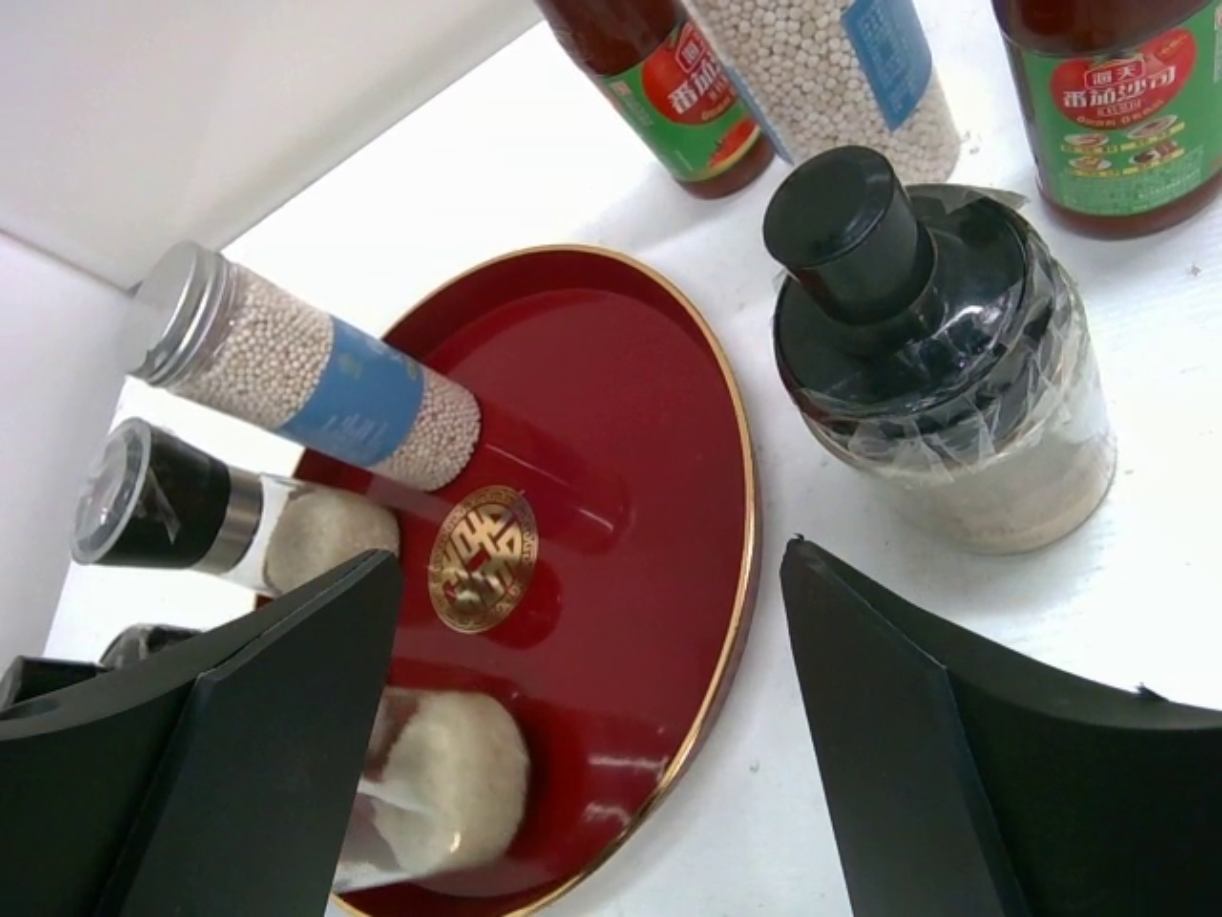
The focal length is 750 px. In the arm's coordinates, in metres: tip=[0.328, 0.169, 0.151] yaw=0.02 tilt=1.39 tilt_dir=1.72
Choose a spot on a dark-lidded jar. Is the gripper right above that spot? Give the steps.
Dark-lidded jar: at (936, 358)
Spot straight below the gripper: (838, 668)
Offset right in the image ≈ 0.068 m
Offset up in the image ≈ 0.032 m
Image right, in the arm's axes = (cos(yaw), sin(yaw)) = (cos(0.02), sin(0.02)) = (1.000, 0.020)
Image up, in the arm's axes = (-sin(yaw), cos(yaw)) = (-0.020, 1.000)
Move = offset right · image right + offset up · image up = 0.068 · (1.000, 0.020) + 0.032 · (-0.020, 1.000) = (0.067, 0.033) m
Target = tip + move = (0.328, 0.169) + (0.067, 0.033) = (0.395, 0.202) m
Length of the move = √(0.067² + 0.033²) = 0.075 m
Lined up (within 0.02 m)? 0.075 ≥ 0.02, so no
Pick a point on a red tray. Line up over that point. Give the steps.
Red tray: at (617, 581)
Spot straight below the gripper: (838, 668)
Offset right in the image ≈ -0.083 m
Offset up in the image ≈ 0.046 m
Image right, in the arm's axes = (cos(yaw), sin(yaw)) = (cos(0.02), sin(0.02)) = (1.000, 0.020)
Image up, in the arm's axes = (-sin(yaw), cos(yaw)) = (-0.020, 1.000)
Move = offset right · image right + offset up · image up = -0.083 · (1.000, 0.020) + 0.046 · (-0.020, 1.000) = (-0.084, 0.044) m
Target = tip + move = (0.328, 0.169) + (-0.084, 0.044) = (0.244, 0.213) m
Length of the move = √((-0.084)² + 0.044²) = 0.095 m
Already lined up (within 0.02 m)? 0.095 ≥ 0.02, so no
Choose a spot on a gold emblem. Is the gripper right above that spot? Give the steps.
Gold emblem: at (485, 549)
Spot straight below the gripper: (838, 668)
Offset right in the image ≈ -0.157 m
Offset up in the image ≈ 0.075 m
Image right, in the arm's axes = (cos(yaw), sin(yaw)) = (cos(0.02), sin(0.02)) = (1.000, 0.020)
Image up, in the arm's axes = (-sin(yaw), cos(yaw)) = (-0.020, 1.000)
Move = offset right · image right + offset up · image up = -0.157 · (1.000, 0.020) + 0.075 · (-0.020, 1.000) = (-0.159, 0.072) m
Target = tip + move = (0.328, 0.169) + (-0.159, 0.072) = (0.169, 0.241) m
Length of the move = √((-0.159)² + 0.072²) = 0.175 m
Lined up (within 0.02 m)? 0.175 ≥ 0.02, so no
